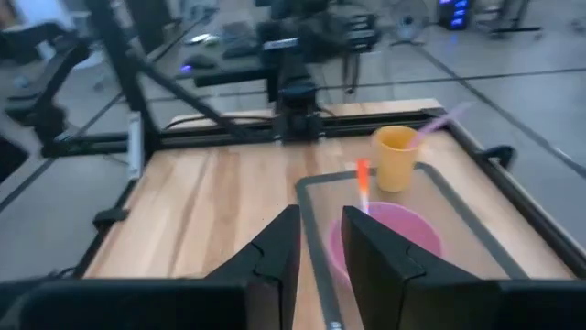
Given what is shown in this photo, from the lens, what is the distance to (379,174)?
563 mm

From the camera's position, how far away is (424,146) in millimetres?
683

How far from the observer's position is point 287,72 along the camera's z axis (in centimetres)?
64.8

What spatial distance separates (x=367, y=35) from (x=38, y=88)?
2.335 ft

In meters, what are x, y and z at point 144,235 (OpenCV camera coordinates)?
(-0.263, 0.119, 0.518)

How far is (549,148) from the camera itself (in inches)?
81.84

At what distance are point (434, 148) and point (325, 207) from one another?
0.318 m

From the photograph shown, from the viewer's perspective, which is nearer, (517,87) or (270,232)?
(270,232)

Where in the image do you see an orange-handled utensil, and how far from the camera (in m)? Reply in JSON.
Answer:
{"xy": [363, 172], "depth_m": 0.456}

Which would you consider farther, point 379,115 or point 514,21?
point 514,21

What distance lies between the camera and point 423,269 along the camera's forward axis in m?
0.061

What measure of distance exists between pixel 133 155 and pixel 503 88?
3.362 m

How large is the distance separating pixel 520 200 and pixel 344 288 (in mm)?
357

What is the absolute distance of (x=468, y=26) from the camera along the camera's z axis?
14.754 feet

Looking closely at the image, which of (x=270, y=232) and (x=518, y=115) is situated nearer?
(x=270, y=232)

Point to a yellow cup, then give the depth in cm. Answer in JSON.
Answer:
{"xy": [395, 158], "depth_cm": 51.1}

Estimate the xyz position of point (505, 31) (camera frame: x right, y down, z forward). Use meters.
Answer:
(3.062, -1.958, 4.241)

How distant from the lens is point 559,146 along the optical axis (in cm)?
209.6

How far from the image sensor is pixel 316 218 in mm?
527
